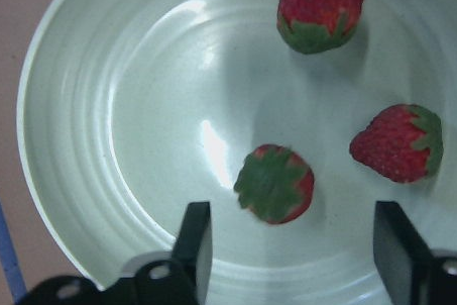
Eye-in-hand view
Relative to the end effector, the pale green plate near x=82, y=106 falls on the left.
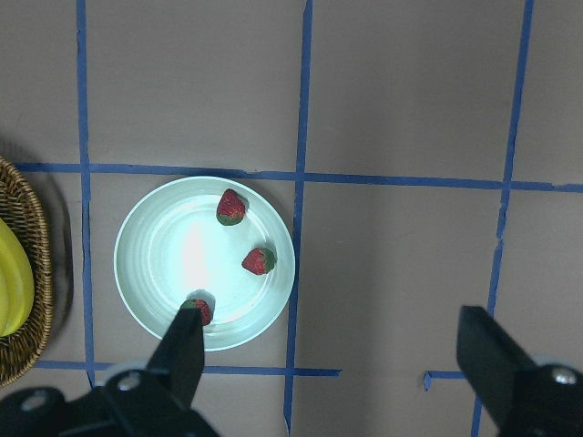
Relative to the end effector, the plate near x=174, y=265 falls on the left.
